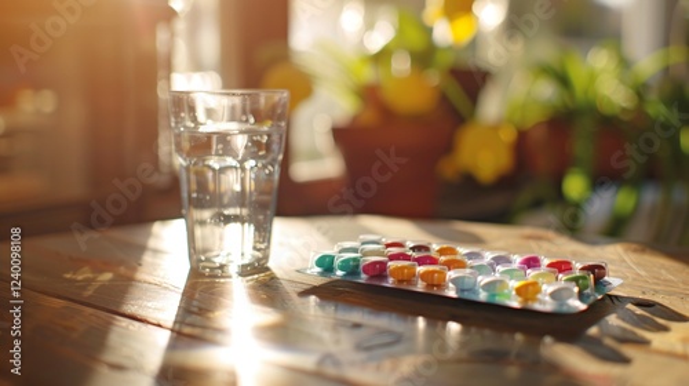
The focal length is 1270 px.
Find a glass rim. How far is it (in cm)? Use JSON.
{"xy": [232, 91], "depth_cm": 80.8}
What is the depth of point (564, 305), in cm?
72.2
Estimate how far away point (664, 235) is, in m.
1.30
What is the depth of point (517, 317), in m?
0.72
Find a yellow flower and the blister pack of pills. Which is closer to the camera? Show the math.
Yellow flower: at (481, 152), depth ~ 133.4 cm
Blister pack of pills: at (466, 273), depth ~ 75.2 cm
Compare the depths: 75.2 < 133.4
Answer: blister pack of pills
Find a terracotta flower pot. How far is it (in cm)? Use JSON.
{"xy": [392, 168], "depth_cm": 133.7}
